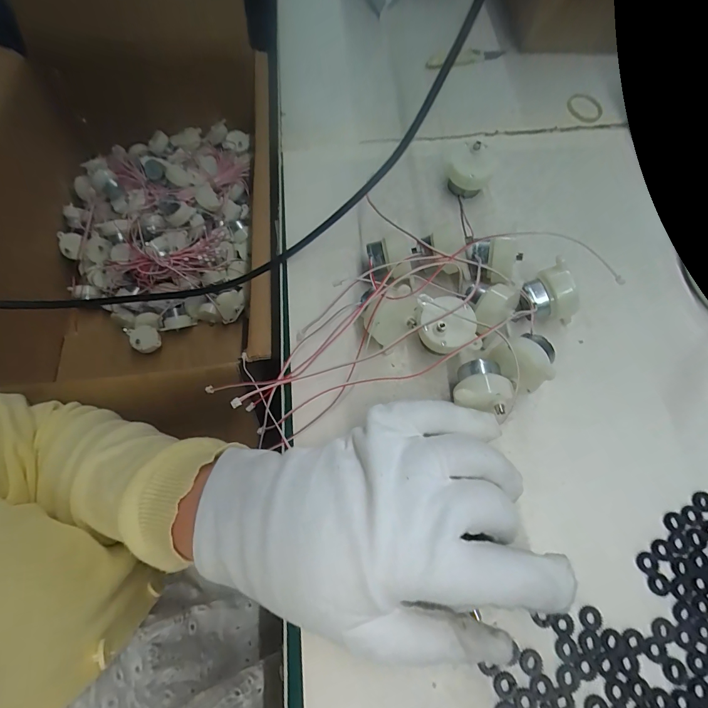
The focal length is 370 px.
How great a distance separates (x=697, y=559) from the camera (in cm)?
19.5

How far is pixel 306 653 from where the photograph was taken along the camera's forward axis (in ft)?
0.578

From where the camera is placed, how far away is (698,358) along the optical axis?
0.236m

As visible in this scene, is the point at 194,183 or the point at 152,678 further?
the point at 194,183

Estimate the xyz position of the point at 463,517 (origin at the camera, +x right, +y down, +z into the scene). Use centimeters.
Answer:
(4.7, 6.9, 15.9)

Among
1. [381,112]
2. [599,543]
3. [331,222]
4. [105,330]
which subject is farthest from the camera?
[105,330]

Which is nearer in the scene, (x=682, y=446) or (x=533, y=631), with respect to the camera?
(x=533, y=631)

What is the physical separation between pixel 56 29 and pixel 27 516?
0.502 metres

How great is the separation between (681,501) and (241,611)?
308 millimetres

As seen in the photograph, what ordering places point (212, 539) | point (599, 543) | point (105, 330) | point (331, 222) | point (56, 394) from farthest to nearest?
point (105, 330) > point (56, 394) > point (331, 222) > point (599, 543) > point (212, 539)

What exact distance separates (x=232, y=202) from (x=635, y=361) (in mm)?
480

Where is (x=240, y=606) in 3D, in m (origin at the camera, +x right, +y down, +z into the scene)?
(-0.089, 0.199, 0.294)

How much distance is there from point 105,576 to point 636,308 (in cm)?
36.4

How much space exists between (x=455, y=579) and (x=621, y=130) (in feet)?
1.176

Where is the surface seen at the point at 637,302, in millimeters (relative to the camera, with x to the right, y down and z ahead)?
(190, -34, 251)

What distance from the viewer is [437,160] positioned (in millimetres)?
295

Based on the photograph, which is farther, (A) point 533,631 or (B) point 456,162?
(B) point 456,162

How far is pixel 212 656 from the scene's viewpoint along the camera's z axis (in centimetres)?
26.1

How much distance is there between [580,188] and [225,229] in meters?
0.388

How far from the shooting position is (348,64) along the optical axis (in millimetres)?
377

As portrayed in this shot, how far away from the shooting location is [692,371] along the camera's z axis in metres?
0.234

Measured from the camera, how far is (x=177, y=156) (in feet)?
1.685

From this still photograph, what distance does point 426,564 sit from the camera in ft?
0.480
